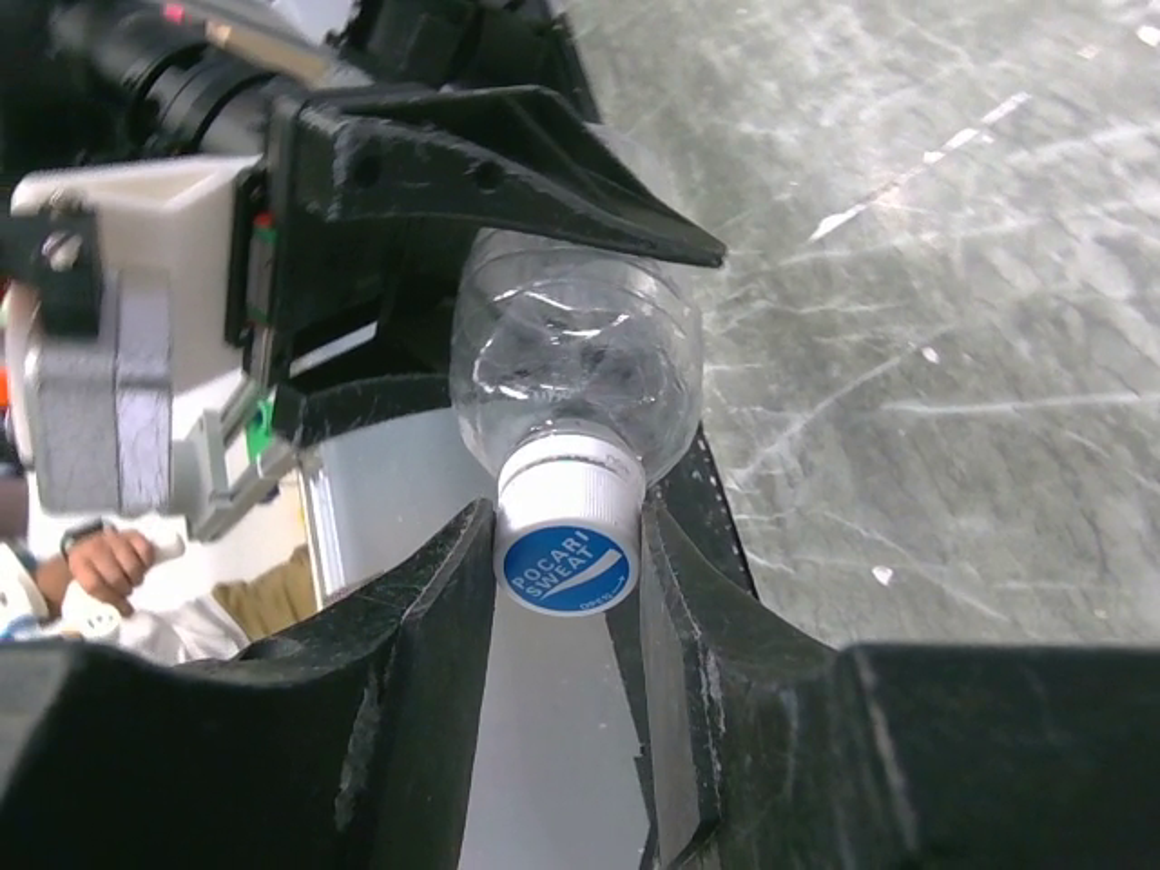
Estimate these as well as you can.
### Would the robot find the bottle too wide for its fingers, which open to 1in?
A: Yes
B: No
A

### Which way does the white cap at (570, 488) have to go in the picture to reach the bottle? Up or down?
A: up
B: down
A

